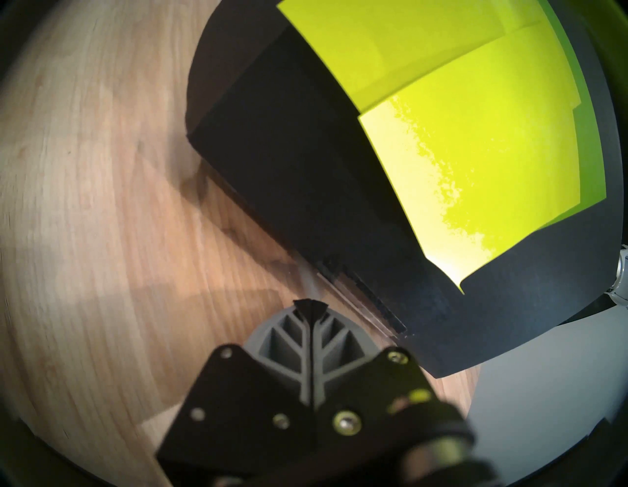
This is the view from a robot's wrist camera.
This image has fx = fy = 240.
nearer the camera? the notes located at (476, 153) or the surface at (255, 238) Pretty sure it's the notes located at (476, 153).
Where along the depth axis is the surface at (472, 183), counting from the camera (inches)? The surface at (472, 183) sits about 2.8 in away.
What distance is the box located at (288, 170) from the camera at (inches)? I'd say 3.2 in.
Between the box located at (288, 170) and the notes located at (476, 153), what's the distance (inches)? Approximately 2.4 in.
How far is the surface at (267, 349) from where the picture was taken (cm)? Its depth is about 8.7 cm.
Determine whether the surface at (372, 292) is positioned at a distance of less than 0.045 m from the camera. No
